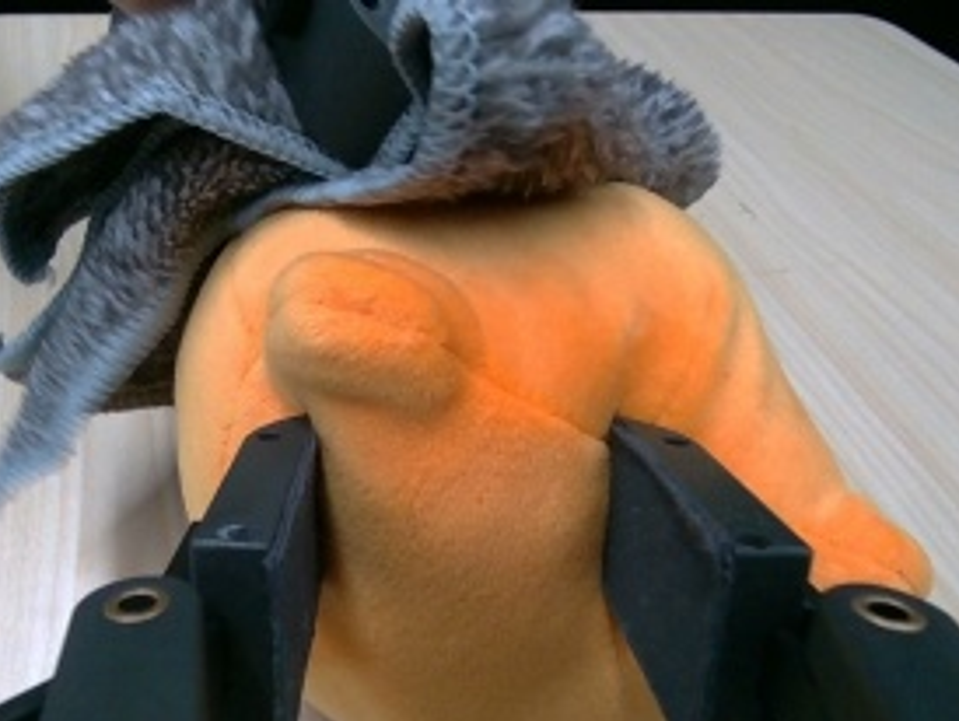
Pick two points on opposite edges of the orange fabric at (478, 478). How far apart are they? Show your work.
Actual span ≈ 6.8 cm
Edges: (327, 576), (748, 306)
Span in pixels = √((748 - 327)² + (576 - 306)²) = 500 px
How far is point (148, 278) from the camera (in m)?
0.130
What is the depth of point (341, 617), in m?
0.094
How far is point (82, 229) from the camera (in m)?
0.282
